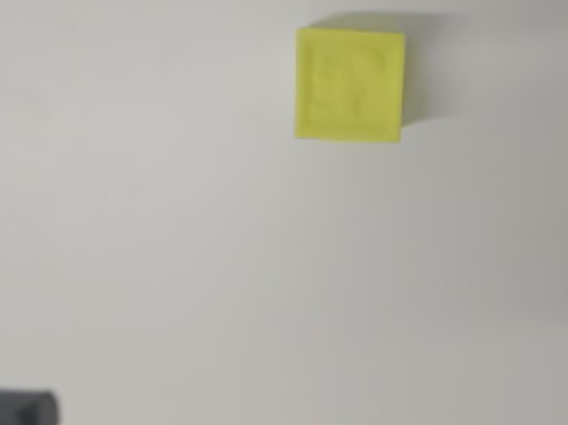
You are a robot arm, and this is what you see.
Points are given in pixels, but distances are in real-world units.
[INFO] direct distance point (38, 253)–point (269, 242): 0.14 m
[INFO] d(point (100, 294), point (328, 22)): 0.21 m
[INFO] dist point (516, 256) to point (475, 361): 0.07 m
[INFO] point (328, 22) camera range: 0.44 m
